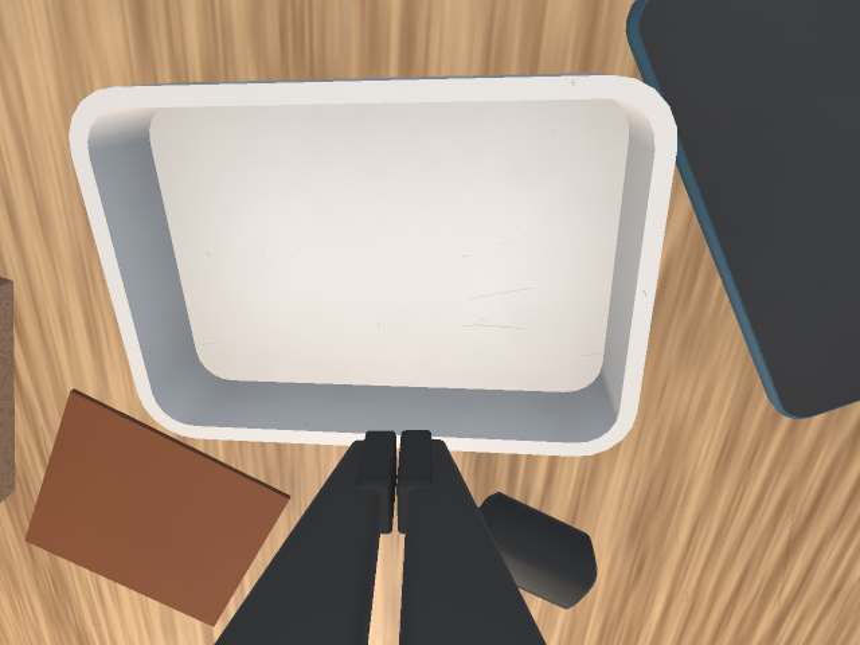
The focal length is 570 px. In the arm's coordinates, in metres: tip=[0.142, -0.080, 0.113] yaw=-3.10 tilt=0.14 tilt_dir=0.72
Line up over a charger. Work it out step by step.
Charger: pixel (542, 550)
Spot straight below the gripper: (438, 296)
Error right in the picture: about 0.039 m
Error up in the picture: about -0.089 m
Picture right, in the arm's axes = (cos(yaw), sin(yaw)) = (cos(-3.10), sin(-3.10)) = (-0.999, -0.042)
Picture up, in the arm's axes = (-sin(yaw), cos(yaw)) = (0.042, -0.999)
Move = error right * picture right + error up * picture up = 0.039 * (-0.999, -0.042) + (-0.089) * (0.042, -0.999) = (-0.043, 0.087) m
Goal = tip + move = (0.142, -0.080) + (-0.043, 0.087) = (0.099, 0.007) m
Length of the move = sqrt((-0.043)^2 + 0.087^2) = 0.097 m
Already lined up (within 0.02 m)? 0.097 >= 0.02, so no
